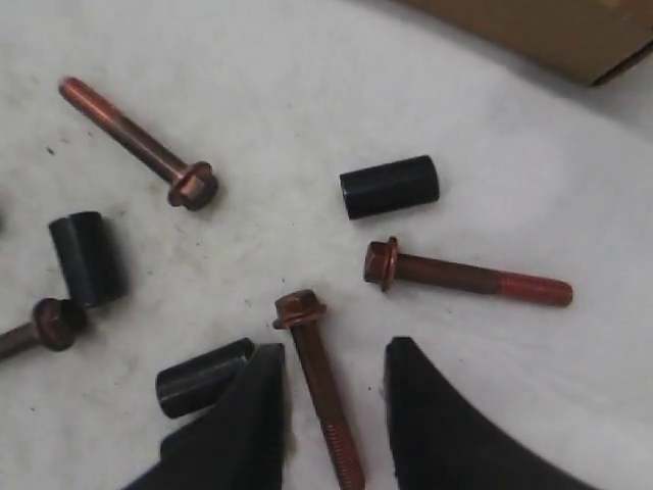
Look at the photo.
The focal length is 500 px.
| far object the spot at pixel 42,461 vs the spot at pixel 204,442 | spot at pixel 42,461 |
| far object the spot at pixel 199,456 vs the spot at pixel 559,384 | spot at pixel 559,384 |
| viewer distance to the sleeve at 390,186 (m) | 0.187 |
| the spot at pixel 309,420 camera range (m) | 0.199 |
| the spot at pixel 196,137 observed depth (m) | 0.209 |
